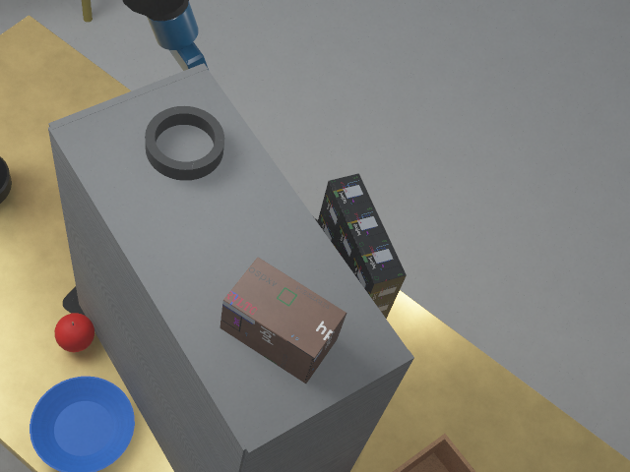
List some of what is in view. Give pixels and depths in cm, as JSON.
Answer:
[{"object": "box", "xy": [282, 320], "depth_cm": 103.3}]

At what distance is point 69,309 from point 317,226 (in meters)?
0.633

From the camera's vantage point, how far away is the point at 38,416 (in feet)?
4.964

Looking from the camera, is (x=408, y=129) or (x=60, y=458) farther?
(x=408, y=129)

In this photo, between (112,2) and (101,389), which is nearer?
(101,389)

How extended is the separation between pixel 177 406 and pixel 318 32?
2035mm

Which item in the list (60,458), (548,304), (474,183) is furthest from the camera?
(474,183)

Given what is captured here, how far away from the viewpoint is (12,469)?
223.4 cm

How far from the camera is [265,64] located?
2975 mm

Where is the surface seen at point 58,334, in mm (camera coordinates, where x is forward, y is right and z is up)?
(1556, -422, -163)

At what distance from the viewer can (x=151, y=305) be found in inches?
44.25

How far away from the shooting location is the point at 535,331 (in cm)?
261.5

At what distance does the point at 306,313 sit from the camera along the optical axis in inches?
40.99

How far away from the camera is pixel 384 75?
9.903 ft

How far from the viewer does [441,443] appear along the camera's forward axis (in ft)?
5.071

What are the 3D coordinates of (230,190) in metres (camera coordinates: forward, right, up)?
(1.198, -0.107, 0.058)

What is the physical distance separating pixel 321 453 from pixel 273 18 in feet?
6.840

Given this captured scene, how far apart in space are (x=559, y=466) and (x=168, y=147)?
88.1 cm
